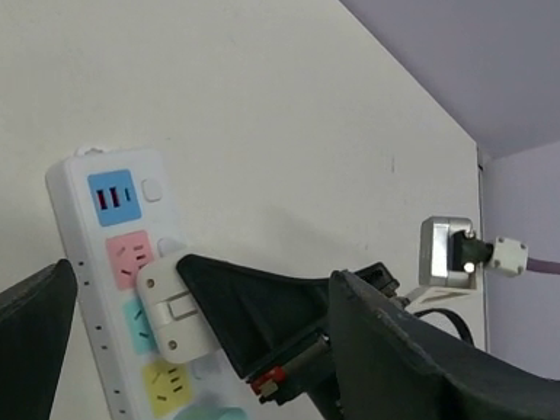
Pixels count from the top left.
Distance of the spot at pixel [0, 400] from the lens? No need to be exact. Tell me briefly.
The depth of the spot at pixel [0, 400] is 97 mm.

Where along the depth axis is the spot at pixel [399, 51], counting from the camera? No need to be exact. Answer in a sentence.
The spot at pixel [399, 51] is at a depth of 777 mm.

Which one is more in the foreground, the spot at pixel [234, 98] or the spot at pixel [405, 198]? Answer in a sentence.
Between the spot at pixel [234, 98] and the spot at pixel [405, 198], the one that comes first in depth is the spot at pixel [234, 98].

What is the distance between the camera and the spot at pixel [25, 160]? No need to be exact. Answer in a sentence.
In camera coordinates, the spot at pixel [25, 160] has a depth of 350 mm.

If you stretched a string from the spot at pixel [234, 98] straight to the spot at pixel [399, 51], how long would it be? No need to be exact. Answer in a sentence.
A string stretched from the spot at pixel [234, 98] to the spot at pixel [399, 51] would measure 345 mm.

